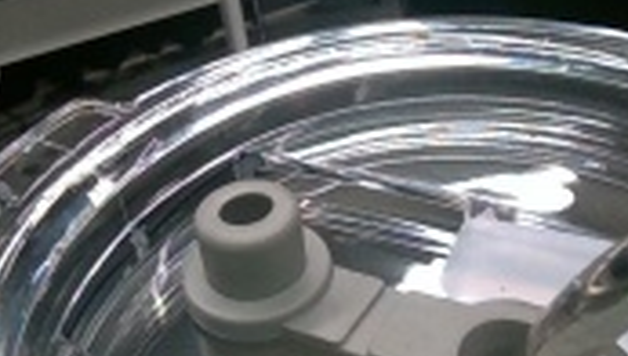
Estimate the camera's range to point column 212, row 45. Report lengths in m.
2.44 m
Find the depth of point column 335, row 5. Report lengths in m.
2.57 m
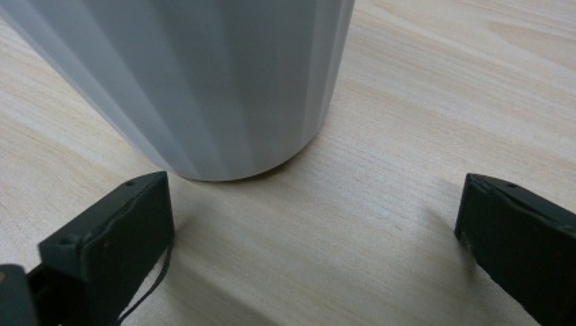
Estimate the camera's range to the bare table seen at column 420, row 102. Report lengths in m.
0.15 m
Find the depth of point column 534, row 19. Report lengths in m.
0.17 m
